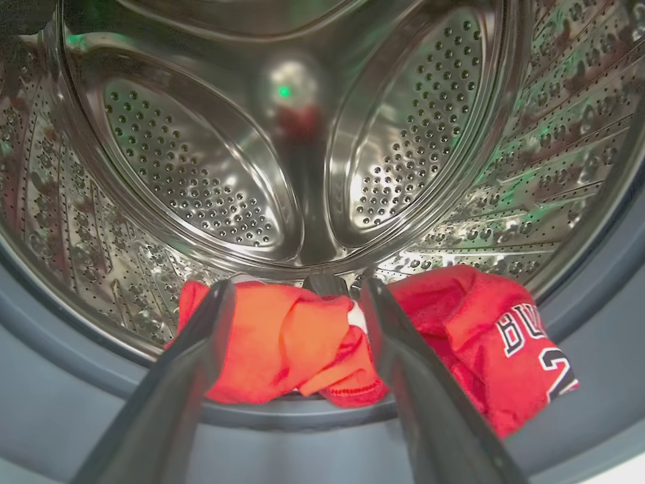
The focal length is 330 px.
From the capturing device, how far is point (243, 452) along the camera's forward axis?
0.563 feet

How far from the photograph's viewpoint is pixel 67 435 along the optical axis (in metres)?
0.147

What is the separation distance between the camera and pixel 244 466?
0.166 m

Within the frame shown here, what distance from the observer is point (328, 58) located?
0.369 m

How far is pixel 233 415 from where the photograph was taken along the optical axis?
18.8 cm

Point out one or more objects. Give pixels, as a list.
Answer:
- red jersey [471,323]

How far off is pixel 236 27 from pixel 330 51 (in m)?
0.103

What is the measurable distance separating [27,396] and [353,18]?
409 millimetres

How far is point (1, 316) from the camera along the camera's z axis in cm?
16.2

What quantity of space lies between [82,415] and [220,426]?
7.4 centimetres

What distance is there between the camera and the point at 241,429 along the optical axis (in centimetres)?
18.2

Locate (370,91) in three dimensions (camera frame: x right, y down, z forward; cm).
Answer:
(5.5, -17.2, 38.9)

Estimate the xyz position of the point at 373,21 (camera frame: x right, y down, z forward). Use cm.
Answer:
(5.2, -22.6, 34.6)

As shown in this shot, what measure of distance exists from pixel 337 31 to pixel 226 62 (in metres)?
0.124

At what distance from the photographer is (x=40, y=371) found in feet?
0.528
